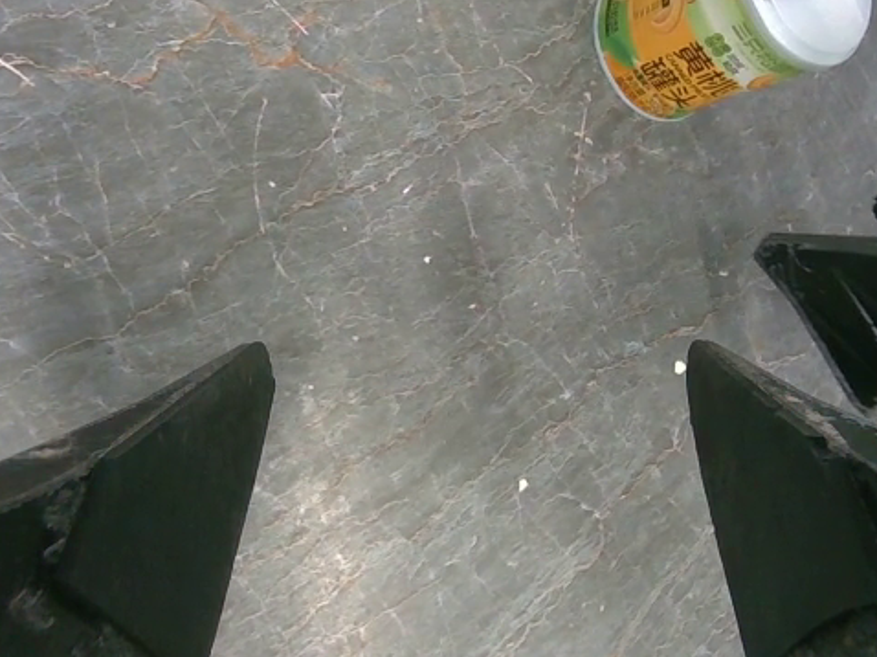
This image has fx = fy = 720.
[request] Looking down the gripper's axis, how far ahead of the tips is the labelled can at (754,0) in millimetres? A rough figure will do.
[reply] Approximately 156 mm.
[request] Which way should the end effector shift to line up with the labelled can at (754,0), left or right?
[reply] Right.
